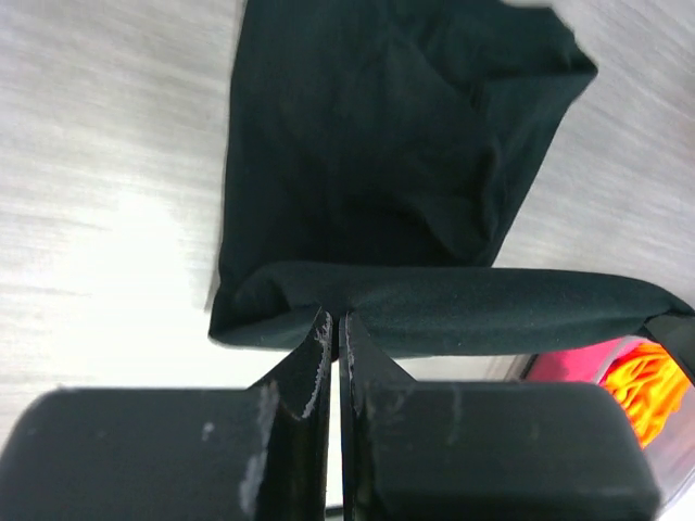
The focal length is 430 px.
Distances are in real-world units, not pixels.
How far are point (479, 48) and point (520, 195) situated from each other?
0.128 metres

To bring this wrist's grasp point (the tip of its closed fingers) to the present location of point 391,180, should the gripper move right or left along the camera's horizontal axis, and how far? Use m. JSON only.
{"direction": "right", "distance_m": 0.035}

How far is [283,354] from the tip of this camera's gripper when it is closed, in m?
0.214

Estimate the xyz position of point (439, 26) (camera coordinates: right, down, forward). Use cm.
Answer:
(6.1, -15.8, 28.3)

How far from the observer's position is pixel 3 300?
252 millimetres

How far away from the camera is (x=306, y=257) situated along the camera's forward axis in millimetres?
306

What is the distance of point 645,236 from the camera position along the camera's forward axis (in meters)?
0.486

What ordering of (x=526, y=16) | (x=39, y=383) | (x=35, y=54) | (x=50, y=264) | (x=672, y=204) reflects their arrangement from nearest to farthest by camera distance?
(x=35, y=54), (x=50, y=264), (x=39, y=383), (x=526, y=16), (x=672, y=204)

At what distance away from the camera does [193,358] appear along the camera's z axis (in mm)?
320

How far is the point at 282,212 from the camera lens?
0.951ft

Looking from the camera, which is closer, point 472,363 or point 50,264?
point 50,264

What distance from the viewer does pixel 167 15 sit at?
8.90 inches

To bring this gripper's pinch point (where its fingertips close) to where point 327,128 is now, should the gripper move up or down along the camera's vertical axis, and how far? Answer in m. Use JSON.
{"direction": "up", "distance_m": 0.107}

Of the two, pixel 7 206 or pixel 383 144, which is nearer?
pixel 7 206

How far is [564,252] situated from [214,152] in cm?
35.8

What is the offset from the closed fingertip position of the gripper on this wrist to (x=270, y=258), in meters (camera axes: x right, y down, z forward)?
(-0.051, -0.021, 0.148)

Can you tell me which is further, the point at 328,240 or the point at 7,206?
the point at 328,240

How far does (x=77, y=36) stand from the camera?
0.215 m

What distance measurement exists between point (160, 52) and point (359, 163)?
13.8cm

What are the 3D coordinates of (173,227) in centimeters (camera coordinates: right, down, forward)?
(-11.3, -2.3, 27.4)

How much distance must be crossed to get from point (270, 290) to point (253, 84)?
0.130 m

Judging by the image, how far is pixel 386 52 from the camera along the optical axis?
27.5 cm

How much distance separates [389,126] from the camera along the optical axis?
0.297 metres

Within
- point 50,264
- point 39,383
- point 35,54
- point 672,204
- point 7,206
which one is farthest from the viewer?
point 672,204

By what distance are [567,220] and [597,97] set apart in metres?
0.116

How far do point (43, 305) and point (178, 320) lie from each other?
8.1 cm

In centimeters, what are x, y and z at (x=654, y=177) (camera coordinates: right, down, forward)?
(32.4, -9.1, 44.7)
